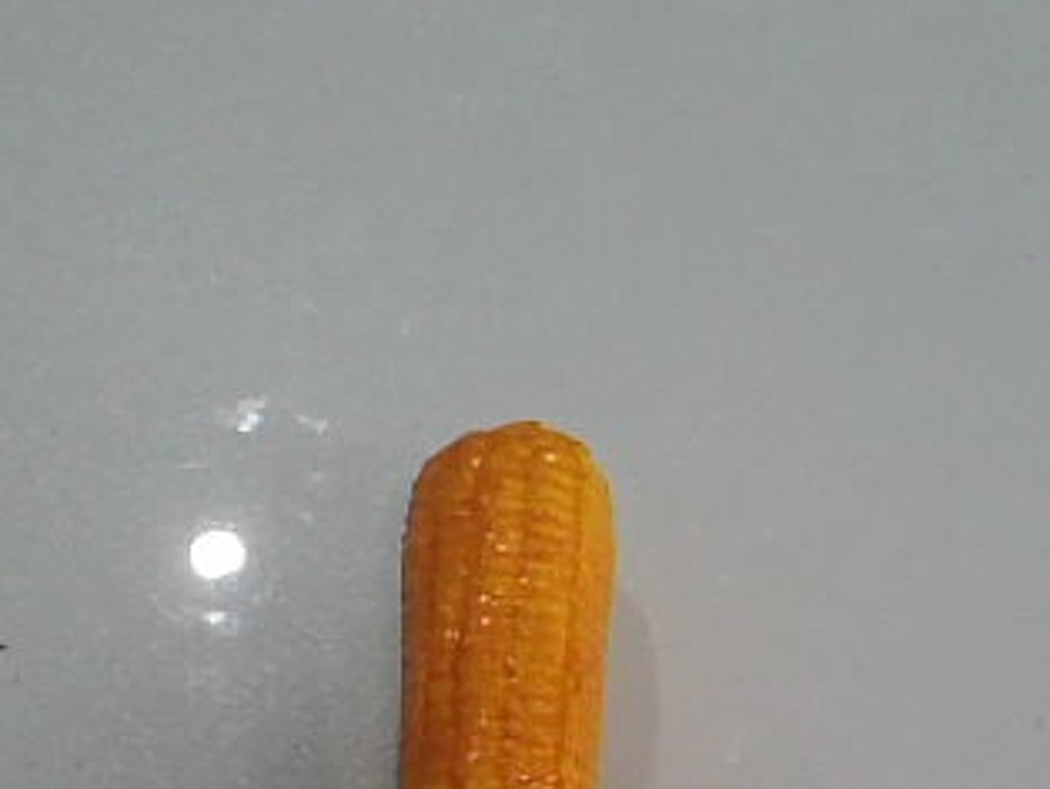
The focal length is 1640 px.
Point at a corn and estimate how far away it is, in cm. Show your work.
Position in the image: (509, 549)
Edges: (401, 750), (595, 757)
Size in pixels = √((595 - 401)² + (757 - 750)²) = 194 px
True size ≈ 3.8 cm
Depth = focal length × true size / size in pixels = 1640 × 3.8 / 194 = 32.1 cm
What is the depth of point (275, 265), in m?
0.42
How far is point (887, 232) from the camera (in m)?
0.44
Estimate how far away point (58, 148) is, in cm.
43.2
